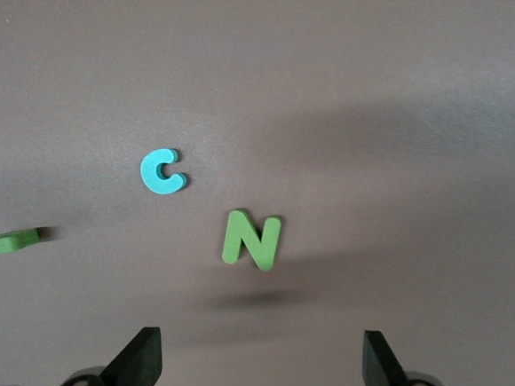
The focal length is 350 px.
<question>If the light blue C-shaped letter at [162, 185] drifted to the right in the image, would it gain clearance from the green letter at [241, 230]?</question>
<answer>No</answer>
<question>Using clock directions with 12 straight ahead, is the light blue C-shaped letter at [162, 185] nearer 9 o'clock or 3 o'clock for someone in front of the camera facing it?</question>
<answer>3 o'clock</answer>
